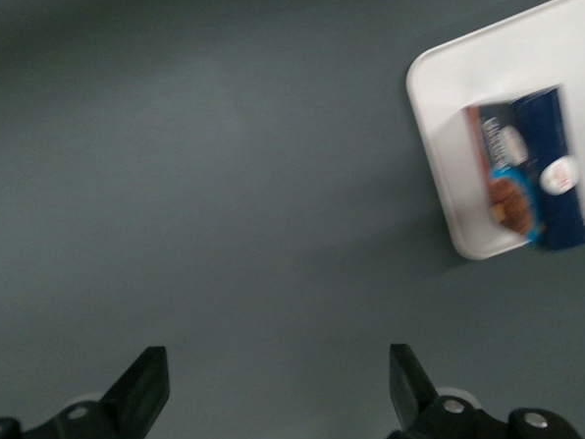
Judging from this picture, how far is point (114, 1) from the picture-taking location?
0.446 metres

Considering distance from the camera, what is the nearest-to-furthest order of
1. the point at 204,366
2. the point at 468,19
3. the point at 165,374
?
the point at 165,374, the point at 468,19, the point at 204,366

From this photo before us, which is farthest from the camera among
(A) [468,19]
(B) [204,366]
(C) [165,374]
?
(B) [204,366]

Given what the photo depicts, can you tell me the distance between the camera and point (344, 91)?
0.452 m

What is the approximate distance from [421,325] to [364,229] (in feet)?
0.515

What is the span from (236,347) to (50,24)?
18.21 inches

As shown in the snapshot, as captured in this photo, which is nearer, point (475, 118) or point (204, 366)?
point (475, 118)

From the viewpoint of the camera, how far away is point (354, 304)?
512 millimetres

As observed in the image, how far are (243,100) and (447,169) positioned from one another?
0.858 feet

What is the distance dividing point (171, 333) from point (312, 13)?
450mm

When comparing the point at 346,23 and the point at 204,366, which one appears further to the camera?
the point at 204,366

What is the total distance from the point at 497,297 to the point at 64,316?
0.593m

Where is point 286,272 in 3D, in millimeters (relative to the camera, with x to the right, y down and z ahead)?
(-8, 71, 508)

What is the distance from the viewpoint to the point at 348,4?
0.432m

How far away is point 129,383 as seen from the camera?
0.400 ft

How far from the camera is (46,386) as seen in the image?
1.841 feet

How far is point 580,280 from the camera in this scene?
1.581 feet

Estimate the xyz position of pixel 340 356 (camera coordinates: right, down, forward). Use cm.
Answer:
(6.7, 19.3, 53.0)

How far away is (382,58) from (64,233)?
0.460 m

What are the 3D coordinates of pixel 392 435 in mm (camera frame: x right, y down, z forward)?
(23, 49, 84)

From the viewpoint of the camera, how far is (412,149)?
0.462 metres

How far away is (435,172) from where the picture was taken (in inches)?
18.35

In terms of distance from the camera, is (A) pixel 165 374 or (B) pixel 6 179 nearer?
(A) pixel 165 374
